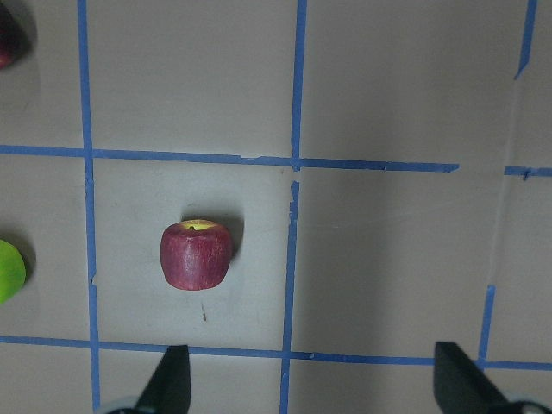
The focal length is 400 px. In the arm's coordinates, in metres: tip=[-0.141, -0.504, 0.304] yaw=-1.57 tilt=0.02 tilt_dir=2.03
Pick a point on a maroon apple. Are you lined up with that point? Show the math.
Maroon apple: pixel (196, 246)
Going straight down, the gripper lands at: (295, 225)
Error right in the image ~ -0.101 m
Error up in the image ~ -0.008 m
Image right, in the arm's axes = (cos(yaw), sin(yaw)) = (cos(-1.57), sin(-1.57)) = (0.001, -1.000)
Image up, in the arm's axes = (-sin(yaw), cos(yaw)) = (1.000, 0.001)
Move = error right * image right + error up * image up = -0.101 * (0.001, -1.000) + (-0.008) * (1.000, 0.001) = (-0.008, 0.101) m
Goal = tip + move = (-0.141, -0.504) + (-0.008, 0.101) = (-0.149, -0.403) m
Length of the move = sqrt((-0.008)**2 + 0.101**2) = 0.101 m
Lined up (within 0.02 m)? 0.101 >= 0.02, so no
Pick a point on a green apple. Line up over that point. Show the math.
Green apple: pixel (12, 266)
Going straight down, the gripper lands at: (295, 225)
Error right in the image ~ -0.324 m
Error up in the image ~ -0.038 m
Image right, in the arm's axes = (cos(yaw), sin(yaw)) = (cos(-1.57), sin(-1.57)) = (0.001, -1.000)
Image up, in the arm's axes = (-sin(yaw), cos(yaw)) = (1.000, 0.001)
Move = error right * image right + error up * image up = -0.324 * (0.001, -1.000) + (-0.038) * (1.000, 0.001) = (-0.038, 0.324) m
Goal = tip + move = (-0.141, -0.504) + (-0.038, 0.324) = (-0.179, -0.180) m
Length of the move = sqrt((-0.038)**2 + 0.324**2) = 0.326 m
Already lined up (within 0.02 m)? 0.326 >= 0.02, so no
